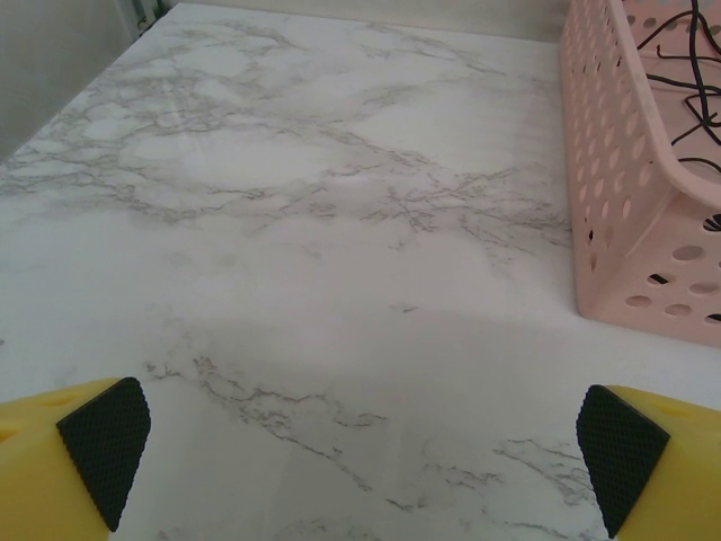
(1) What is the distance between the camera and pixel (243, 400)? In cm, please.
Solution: 17cm.
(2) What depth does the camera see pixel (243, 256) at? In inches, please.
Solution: 8in.
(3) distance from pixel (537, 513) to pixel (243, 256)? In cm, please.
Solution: 16cm.
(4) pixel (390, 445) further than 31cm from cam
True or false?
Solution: False.
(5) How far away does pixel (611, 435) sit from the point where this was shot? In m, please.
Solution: 0.08m.
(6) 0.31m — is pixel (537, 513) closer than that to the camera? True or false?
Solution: True.
